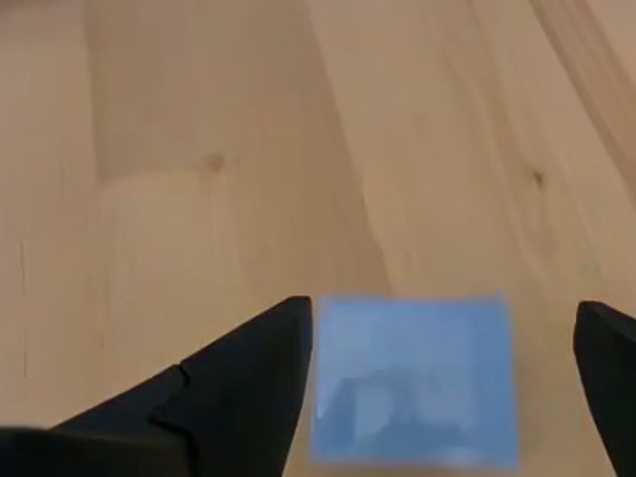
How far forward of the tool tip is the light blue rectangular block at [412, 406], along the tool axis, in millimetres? Roughly 26 mm
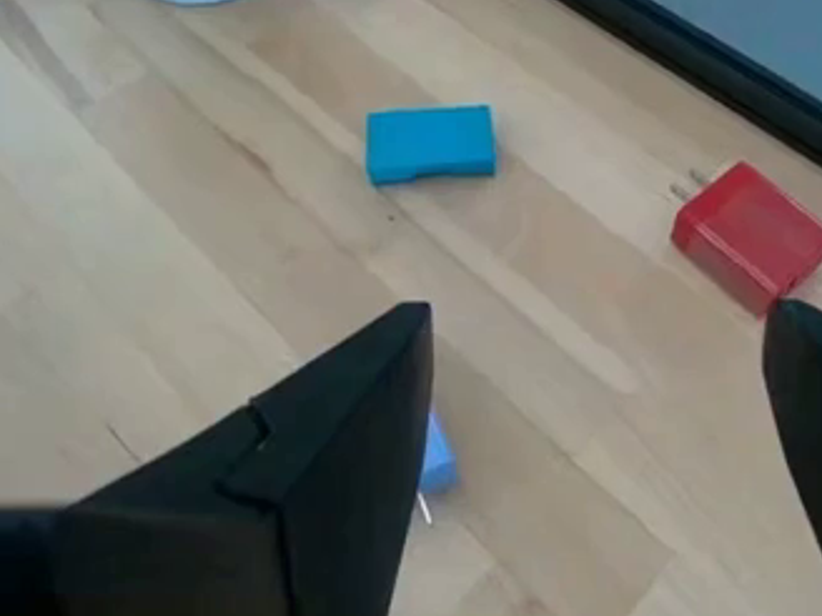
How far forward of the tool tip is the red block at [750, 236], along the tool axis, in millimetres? Roughly 231 mm
